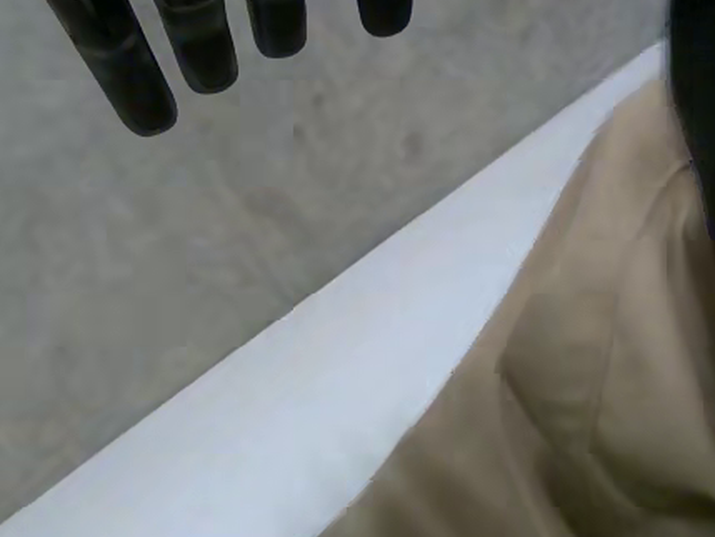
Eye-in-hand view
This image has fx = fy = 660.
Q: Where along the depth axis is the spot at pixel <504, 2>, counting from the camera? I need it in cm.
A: 76.8 cm
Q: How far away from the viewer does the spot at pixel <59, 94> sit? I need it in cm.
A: 59.9 cm
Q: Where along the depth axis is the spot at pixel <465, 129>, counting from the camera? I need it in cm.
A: 76.9 cm
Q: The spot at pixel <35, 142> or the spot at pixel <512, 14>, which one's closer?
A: the spot at pixel <35, 142>
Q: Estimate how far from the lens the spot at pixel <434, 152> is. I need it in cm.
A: 75.6 cm
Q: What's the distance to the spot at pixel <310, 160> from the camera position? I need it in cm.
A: 69.9 cm
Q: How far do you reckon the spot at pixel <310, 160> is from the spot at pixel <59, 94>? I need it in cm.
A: 24.2 cm
